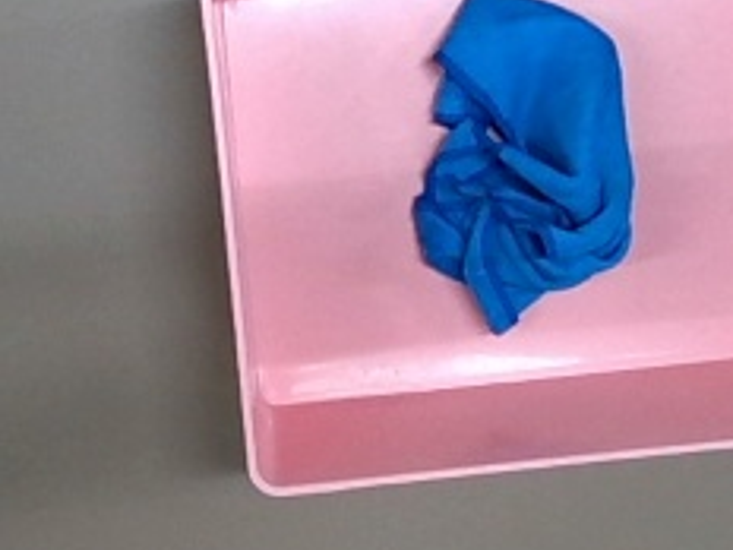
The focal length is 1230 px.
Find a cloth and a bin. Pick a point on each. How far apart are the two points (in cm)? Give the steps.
Cloth: pixel (529, 156), depth ≈ 59.2 cm
Bin: pixel (579, 431), depth ≈ 58.9 cm
Gap in the image plane ≈ 13.5 cm
Depth gap = 59.2 - 58.9 = 0.3 cm
Total distance = √(gap in the image plane² + depth gap²) = √(13.5² + 0.3²) = 13.5 cm
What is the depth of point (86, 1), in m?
0.619
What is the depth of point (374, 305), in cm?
63.9
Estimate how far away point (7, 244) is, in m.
0.635
